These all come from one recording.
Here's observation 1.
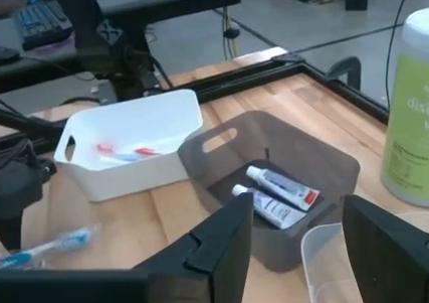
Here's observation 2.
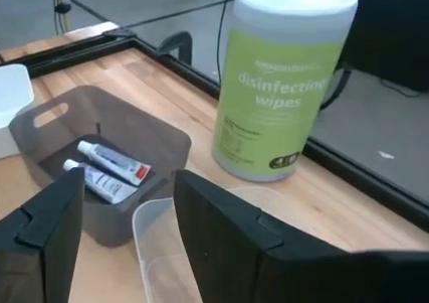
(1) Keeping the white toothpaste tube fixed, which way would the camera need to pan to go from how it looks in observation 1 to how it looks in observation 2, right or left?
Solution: right
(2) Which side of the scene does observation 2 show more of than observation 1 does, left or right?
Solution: right
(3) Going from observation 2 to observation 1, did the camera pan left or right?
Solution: left
